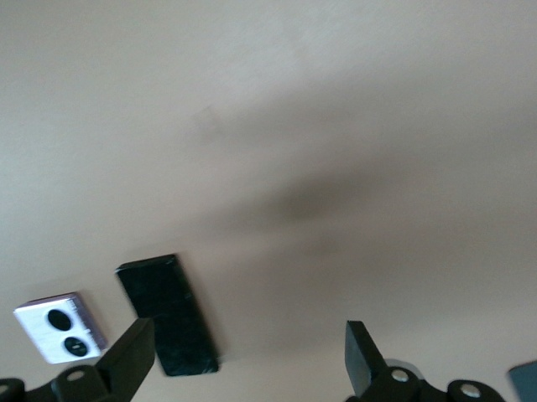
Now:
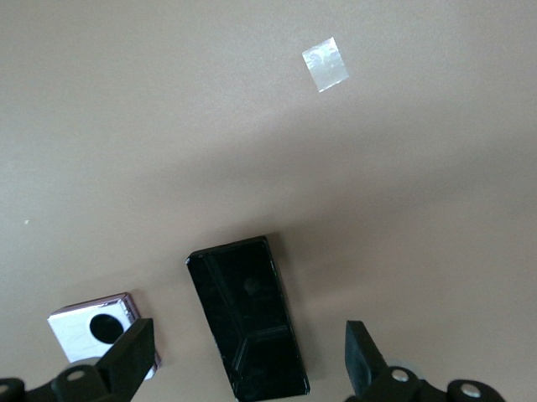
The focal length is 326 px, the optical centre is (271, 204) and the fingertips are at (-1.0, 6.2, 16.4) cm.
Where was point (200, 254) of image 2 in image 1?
[126, 266]
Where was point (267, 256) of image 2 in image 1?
[174, 271]
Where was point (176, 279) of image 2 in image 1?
[113, 283]
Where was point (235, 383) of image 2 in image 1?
[164, 363]
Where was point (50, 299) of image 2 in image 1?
[17, 295]
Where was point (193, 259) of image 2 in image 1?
[121, 269]
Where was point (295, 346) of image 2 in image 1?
[205, 336]
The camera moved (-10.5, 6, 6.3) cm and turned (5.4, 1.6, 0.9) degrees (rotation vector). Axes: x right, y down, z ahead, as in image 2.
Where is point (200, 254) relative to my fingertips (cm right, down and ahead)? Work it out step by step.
Same point in image 1: (126, 266)
Lens distortion: small
Without the rotation = (126, 266) rotated by (-5.4, -1.6, -0.9) degrees = (113, 302)
Disparity in x = 113 - 200 = -87 px
Pixels from centre = 113 - 271 = -158 px
Depth = (focal length · move right - pixels from centre · move ahead) / disparity = (326 · (-10.5) - (-158) · 6.3) / (-87) = (-3423 - (-995.4)) / (-87) = -2427.6 / (-87) = 27.9 cm
Right of the camera = (x - centre x) · depth / focal length = (200 - 271) · 27.9 / 326 = -6.1 cm
Down from the camera = (y - centre y) · depth / focal length = (254 - 204) · 27.9 / 326 = 4.3 cm
Offset = (right, down, depth) - fingertips = (-6.1, 4.3, 27.9) - (-1.0, 6.2, 16.4) = (-5.1, -1.9, 11.5) cm
Is that point where the fingertips would close? no
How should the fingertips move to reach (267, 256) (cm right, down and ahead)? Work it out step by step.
Same point in image 1: (174, 271)
Lens distortion: small
Without the rotation = (174, 271) rotated by (-5.4, -1.6, -0.9) degrees = (163, 306)
Disparity in x = 163 - 267 = -104 px
Pixels from centre = 163 - 271 = -108 px
Depth = (focal length · move right - pixels from centre · move ahead) / disparity = (326 · (-10.5) - (-108) · 6.3) / (-104) = (-3423 - (-680.4)) / (-104) = -2742.6 / (-104) = 26.4 cm
Right of the camera = (x - centre x) · depth / focal length = (267 - 271) · 26.4 / 326 = -0.3 cm
Down from the camera = (y - centre y) · depth / focal length = (256 - 204) · 26.4 / 326 = 4.2 cm
Offset = (right, down, depth) - fingertips = (-0.3, 4.2, 26.4) - (-1.0, 6.2, 16.4) = (0.7, -2.0, 10.0) cm
Is that point where the fingertips would close? no
